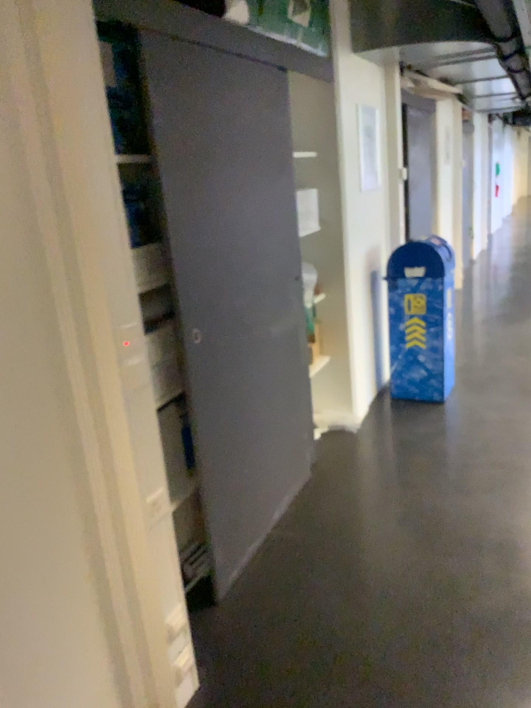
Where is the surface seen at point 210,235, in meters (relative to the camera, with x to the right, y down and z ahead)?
(-0.20, -0.41, 2.19)

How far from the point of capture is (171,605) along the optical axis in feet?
5.87

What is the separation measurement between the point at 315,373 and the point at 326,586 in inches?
55.1

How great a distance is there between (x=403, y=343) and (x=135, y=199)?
2461mm

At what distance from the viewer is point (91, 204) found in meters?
1.43

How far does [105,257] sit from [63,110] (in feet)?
1.12

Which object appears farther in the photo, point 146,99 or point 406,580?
point 406,580

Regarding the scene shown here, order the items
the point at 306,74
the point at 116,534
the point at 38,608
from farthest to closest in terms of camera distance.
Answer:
the point at 306,74 > the point at 116,534 > the point at 38,608

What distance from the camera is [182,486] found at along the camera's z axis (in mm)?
2393

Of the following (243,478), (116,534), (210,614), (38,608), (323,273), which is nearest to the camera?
(38,608)

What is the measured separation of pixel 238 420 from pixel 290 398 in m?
0.59

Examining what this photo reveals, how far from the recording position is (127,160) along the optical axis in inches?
74.8

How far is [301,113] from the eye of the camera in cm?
324

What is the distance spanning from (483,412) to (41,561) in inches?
119

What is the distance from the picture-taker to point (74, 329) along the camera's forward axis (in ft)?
4.85

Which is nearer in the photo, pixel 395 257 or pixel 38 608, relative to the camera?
pixel 38 608

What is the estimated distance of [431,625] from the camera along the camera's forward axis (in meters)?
2.08

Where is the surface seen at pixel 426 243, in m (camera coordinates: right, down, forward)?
(1.05, -0.67, 3.88)

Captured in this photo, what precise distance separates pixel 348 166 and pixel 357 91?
568 millimetres

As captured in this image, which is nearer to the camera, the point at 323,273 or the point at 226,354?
the point at 226,354

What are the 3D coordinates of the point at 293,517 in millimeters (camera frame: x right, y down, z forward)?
(136, 808, 2824)

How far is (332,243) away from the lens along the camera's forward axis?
341cm

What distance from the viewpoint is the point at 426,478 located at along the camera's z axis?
3.04 m
